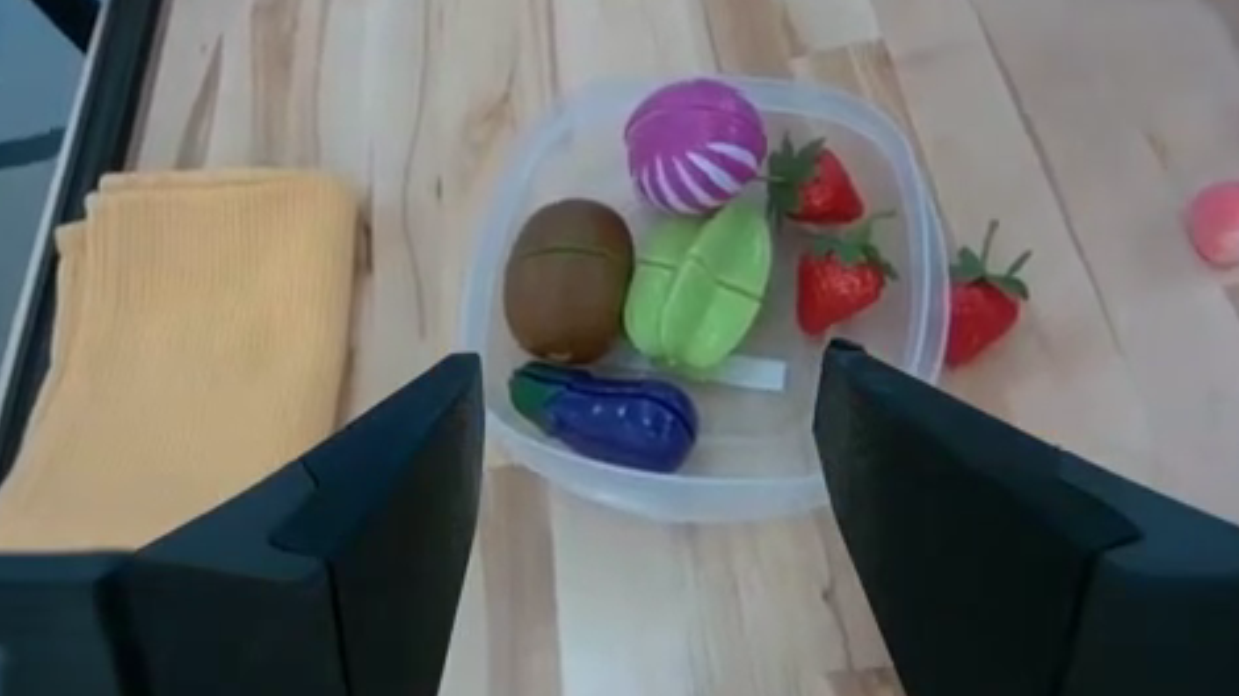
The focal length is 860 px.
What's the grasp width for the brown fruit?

Probably around 4.5 cm.

